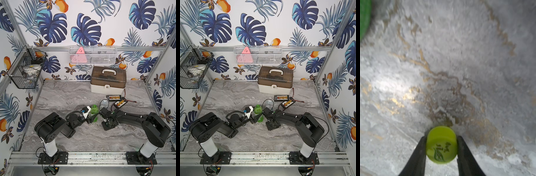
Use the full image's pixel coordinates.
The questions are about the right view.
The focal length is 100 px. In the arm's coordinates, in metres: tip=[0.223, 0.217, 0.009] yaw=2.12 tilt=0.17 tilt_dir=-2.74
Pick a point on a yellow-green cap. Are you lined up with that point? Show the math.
Yellow-green cap: at (441, 148)
Spot straight below the gripper: (443, 142)
Error right in the picture ≈ -0.003 m
Error up in the picture ≈ 0.007 m, after correcting for the viewing angle (in raw pixels, the point is below the landing spot)
Picture right, in the arm's axes = (cos(yaw), sin(yaw)) = (cos(2.12), sin(2.12)) = (-0.522, 0.853)
Picture up, in the arm's axes = (-sin(yaw), cos(yaw)) = (-0.853, -0.522)
Move = error right * picture right + error up * picture up = -0.003 * (-0.522, 0.853) + 0.007 * (-0.853, -0.522) = (-0.004, -0.006) m
Goal = tip + move = (0.223, 0.217) + (-0.004, -0.006) = (0.219, 0.211) m
Distance to move = sqrt((-0.004)^2 + (-0.006)^2) = 0.007 m
Lined up (within 0.02 m)? 0.007 < 0.02, so yes
